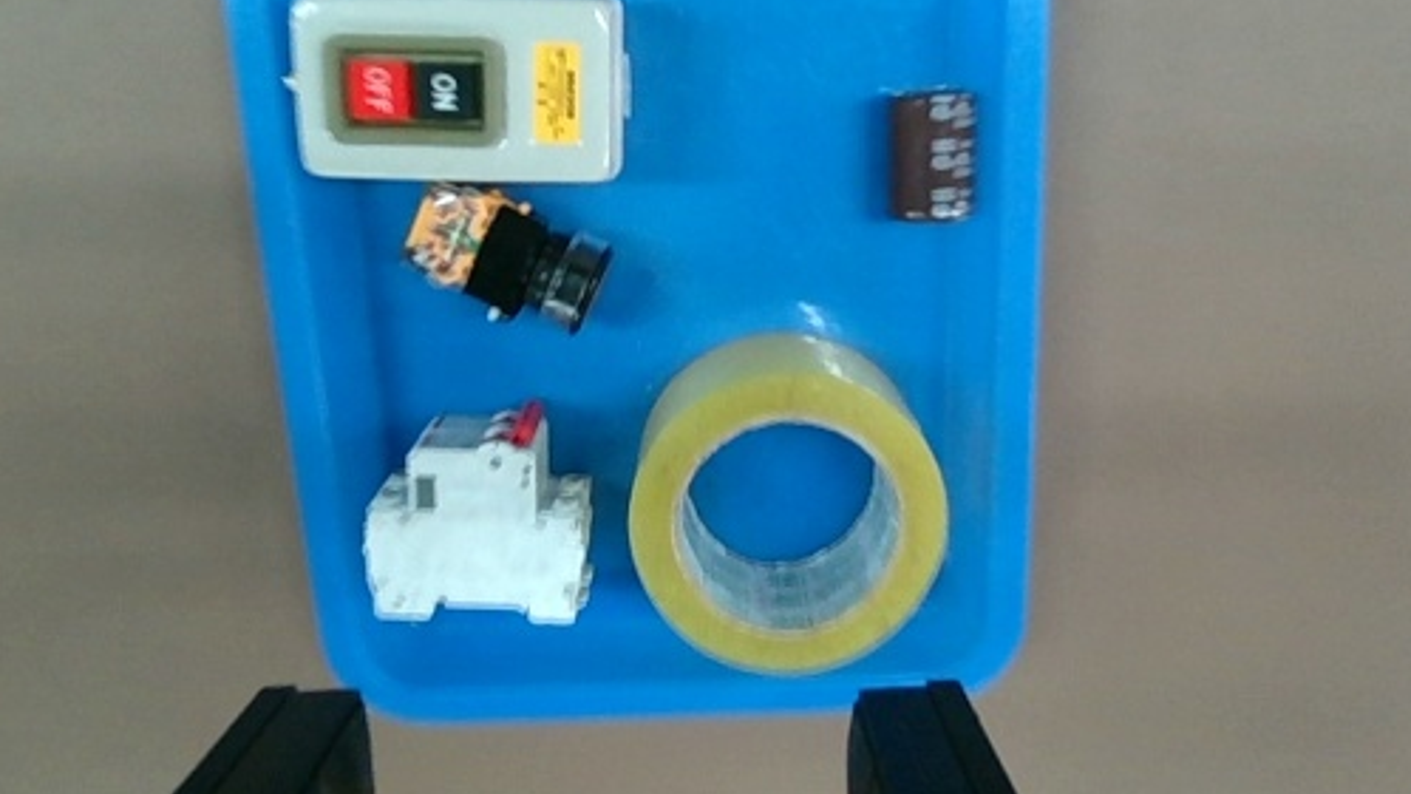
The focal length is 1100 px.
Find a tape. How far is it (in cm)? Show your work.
Location: (664, 520)
Endpoints: (787, 333), (787, 673)
Size in the image = 673 - 333 = 340 px
Real size ~ 12.2 cm
Depth = focal length * real size / size in the image = 1100 * 12.2 / 340 = 39.5 cm
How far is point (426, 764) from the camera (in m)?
0.464
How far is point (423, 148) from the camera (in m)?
0.342
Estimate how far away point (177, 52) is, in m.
0.383
